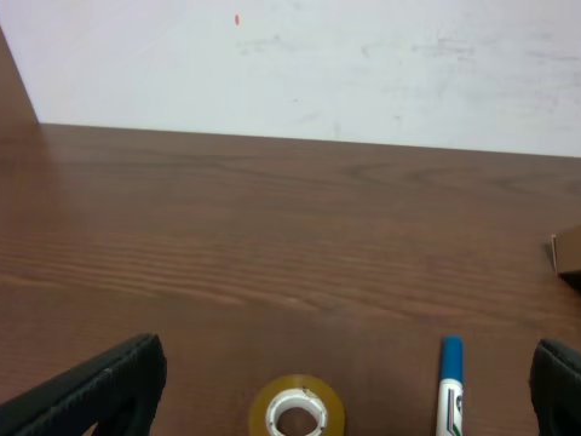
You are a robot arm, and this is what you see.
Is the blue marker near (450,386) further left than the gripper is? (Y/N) N
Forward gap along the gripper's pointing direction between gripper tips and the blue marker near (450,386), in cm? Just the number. 10.5
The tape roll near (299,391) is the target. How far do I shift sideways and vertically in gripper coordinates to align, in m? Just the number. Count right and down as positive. (-0.027, 0.128)
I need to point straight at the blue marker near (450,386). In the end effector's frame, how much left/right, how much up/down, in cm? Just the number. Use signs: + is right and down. (6.8, 13.3)
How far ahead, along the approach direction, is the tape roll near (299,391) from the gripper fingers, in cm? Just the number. 9.8
